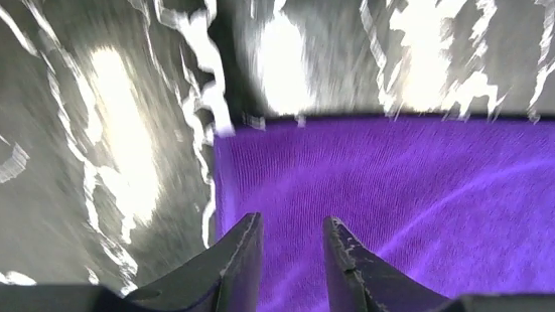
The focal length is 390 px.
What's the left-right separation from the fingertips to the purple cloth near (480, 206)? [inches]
4.5 inches right
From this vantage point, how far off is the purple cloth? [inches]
9.4 inches
